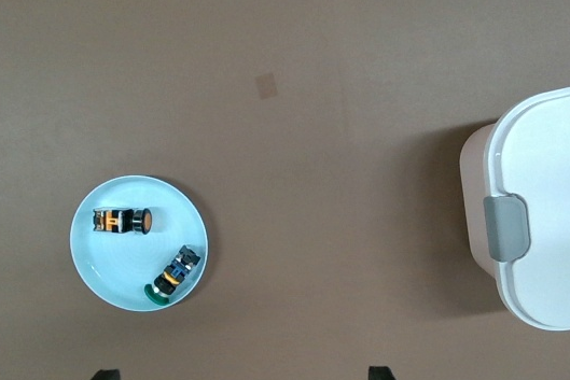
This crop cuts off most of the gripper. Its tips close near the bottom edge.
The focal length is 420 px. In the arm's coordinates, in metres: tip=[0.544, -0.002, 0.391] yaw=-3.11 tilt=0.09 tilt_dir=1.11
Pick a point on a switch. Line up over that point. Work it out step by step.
Switch: at (121, 220)
Where the gripper would land: (278, 215)
Offset right in the picture ≈ -0.196 m
Offset up in the picture ≈ 0.004 m
Picture right, in the arm's axes = (cos(yaw), sin(yaw)) = (cos(-3.11), sin(-3.11)) = (-1.000, -0.032)
Picture up, in the arm's axes = (-sin(yaw), cos(yaw)) = (0.032, -1.000)
Move = offset right × picture right + offset up × picture up = -0.196 × (-1.000, -0.032) + 0.004 × (0.032, -1.000) = (0.196, 0.002) m
Target = tip + move = (0.544, -0.002) + (0.196, 0.002) = (0.740, 0.000) m
Length of the move = √(0.196² + 0.002²) = 0.196 m
Lined up before moving (within 0.02 m)? 0.196 ≥ 0.02, so no
